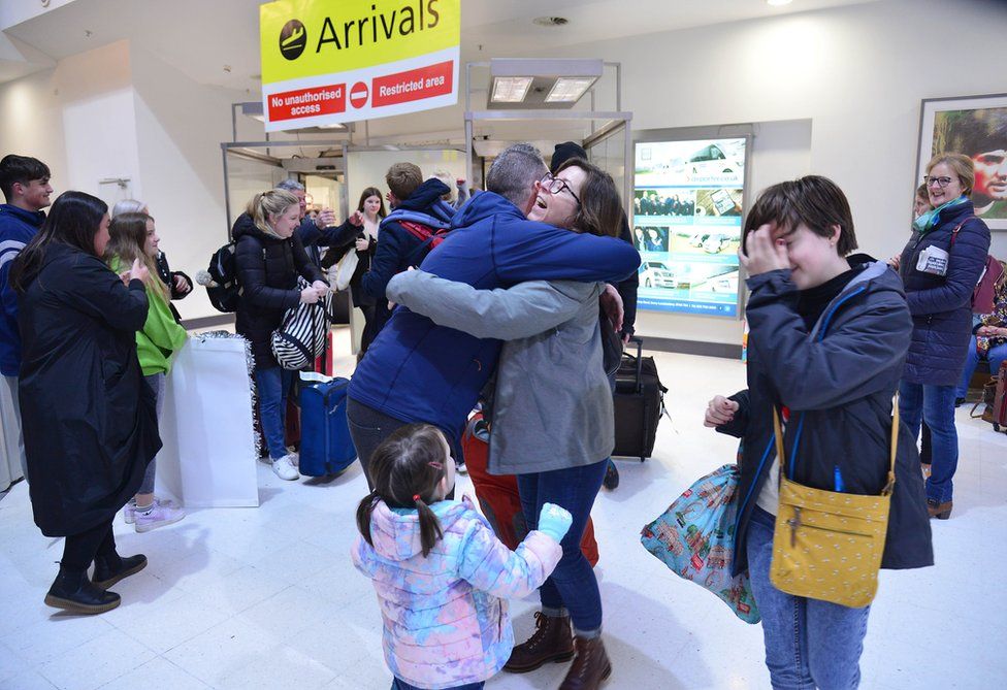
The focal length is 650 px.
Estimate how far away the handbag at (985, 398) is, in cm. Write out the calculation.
Opposite edges: (997, 377), (993, 425)
Physical size ≈ 34.7 cm
Size in the image = √((997 − 993)² + (425 − 377)²) = 48 px
Distance = focal length × physical size ÷ size in the image = 650 × 34.7 ÷ 48 = 469.9 cm
